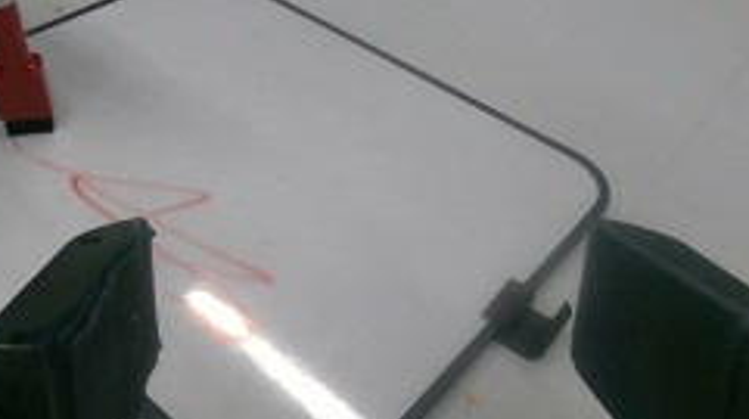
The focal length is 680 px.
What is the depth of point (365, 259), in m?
0.193
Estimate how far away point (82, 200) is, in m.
0.200
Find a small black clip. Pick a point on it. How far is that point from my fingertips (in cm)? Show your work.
Where the fingertips would meet: at (366, 284), depth ~ 11.2 cm
Small black clip: at (526, 330), depth ~ 18.0 cm
Forward = object depth - fingertip depth = 18.0 - 11.2 = 6.8 cm
Right of the fingertips ~ 4.8 cm
Down from the fingertips ~ 1.6 cm
Distance = sqrt(forward**2 + right**2 + down**2) = sqrt(6.8**2 + 4.8**2 + 1.6**2) = 8.5 cm
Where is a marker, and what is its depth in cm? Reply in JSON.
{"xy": [20, 85], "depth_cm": 20.3}
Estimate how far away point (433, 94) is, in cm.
24.9
